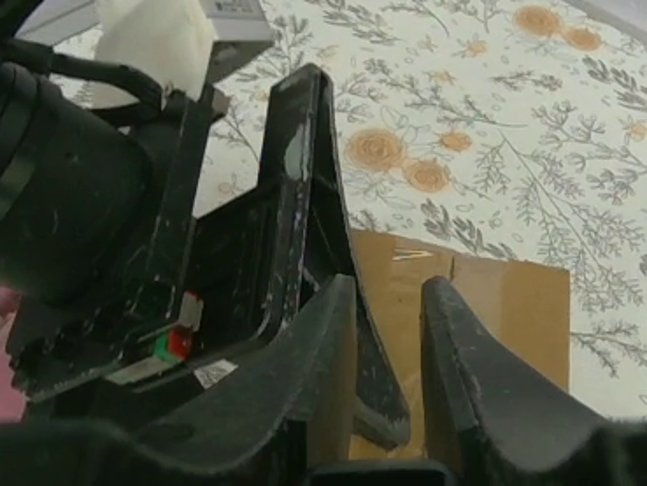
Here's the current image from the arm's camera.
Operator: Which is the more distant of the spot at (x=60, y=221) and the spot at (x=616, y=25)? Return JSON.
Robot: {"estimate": "spot at (x=616, y=25)"}
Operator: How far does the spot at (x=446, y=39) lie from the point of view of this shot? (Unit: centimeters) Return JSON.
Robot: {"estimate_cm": 58.4}
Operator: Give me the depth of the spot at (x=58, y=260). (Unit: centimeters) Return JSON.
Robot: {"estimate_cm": 21.5}
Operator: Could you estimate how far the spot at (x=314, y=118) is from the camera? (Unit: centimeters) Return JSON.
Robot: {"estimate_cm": 23.1}
